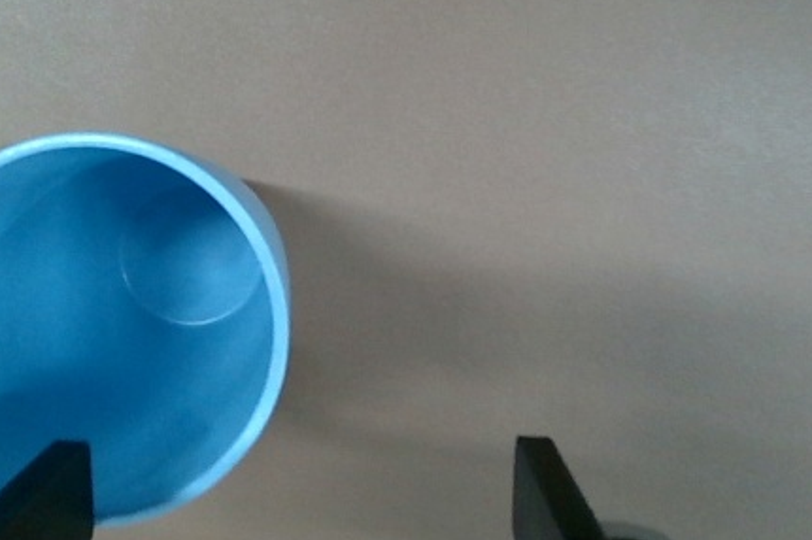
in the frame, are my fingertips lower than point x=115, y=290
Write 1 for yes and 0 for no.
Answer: 1
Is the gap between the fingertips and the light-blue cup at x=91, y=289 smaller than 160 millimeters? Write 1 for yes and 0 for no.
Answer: 1
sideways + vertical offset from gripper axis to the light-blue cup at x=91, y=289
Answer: left: 69 millimeters / up: 22 millimeters
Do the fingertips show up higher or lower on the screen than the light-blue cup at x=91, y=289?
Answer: lower
